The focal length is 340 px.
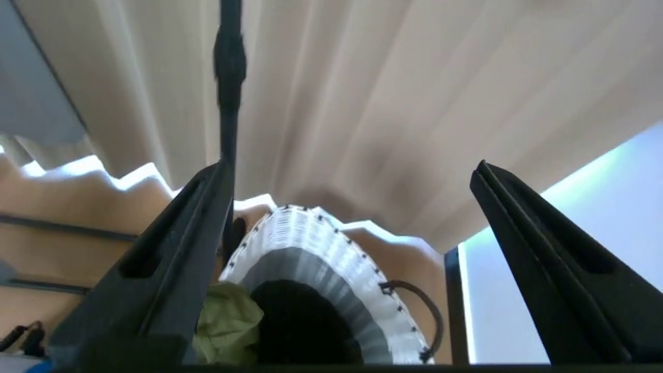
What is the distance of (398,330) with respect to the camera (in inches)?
23.34

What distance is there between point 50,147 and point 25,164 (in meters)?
0.093

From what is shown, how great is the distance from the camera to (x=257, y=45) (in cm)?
55.4

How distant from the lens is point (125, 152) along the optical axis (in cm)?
84.9

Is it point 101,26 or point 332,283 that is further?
point 332,283

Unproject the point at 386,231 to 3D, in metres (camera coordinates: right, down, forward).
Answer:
(0.192, 0.148, 1.145)

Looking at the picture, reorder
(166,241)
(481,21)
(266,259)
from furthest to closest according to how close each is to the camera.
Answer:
(266,259) > (481,21) > (166,241)

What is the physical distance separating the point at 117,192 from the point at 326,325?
2.166ft

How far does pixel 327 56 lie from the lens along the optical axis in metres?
0.571

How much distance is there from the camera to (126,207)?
0.896 m

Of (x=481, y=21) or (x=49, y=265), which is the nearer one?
(x=481, y=21)

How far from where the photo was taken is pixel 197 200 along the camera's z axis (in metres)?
0.118

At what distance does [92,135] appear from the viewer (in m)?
0.780

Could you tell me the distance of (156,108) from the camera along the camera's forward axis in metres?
0.695

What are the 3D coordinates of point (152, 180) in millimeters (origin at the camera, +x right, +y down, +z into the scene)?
(-502, -21, 945)

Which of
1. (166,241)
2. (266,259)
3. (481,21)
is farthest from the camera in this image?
(266,259)

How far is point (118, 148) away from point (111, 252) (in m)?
0.265

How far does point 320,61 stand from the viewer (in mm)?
580

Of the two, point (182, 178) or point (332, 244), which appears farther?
point (182, 178)

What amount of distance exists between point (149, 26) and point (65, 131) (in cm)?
43.1

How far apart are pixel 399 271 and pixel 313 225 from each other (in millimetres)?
569

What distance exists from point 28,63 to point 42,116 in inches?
6.73

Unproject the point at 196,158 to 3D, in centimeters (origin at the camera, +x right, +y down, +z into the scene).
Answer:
(-34.5, -7.7, 86.3)
